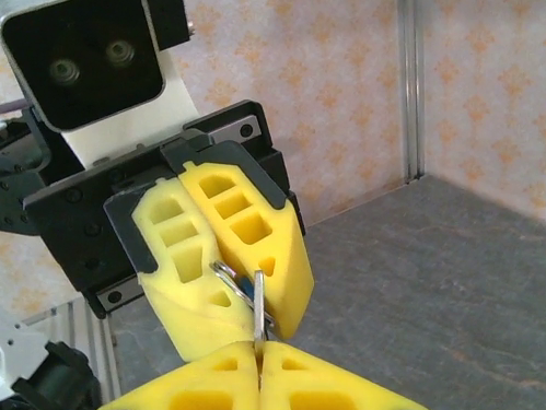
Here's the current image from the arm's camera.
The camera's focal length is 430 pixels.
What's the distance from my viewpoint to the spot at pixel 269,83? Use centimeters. Close to 77.4 cm.
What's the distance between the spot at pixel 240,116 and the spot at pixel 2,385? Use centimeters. It comes to 39.3 cm.
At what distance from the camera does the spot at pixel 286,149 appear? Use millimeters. Somewhere near 842 mm.
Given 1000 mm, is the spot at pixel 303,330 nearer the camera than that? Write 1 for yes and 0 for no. 1
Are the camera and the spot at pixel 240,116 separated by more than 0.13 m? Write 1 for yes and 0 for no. 1
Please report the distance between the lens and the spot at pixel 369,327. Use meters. Roughly 0.595 m from the viewpoint.
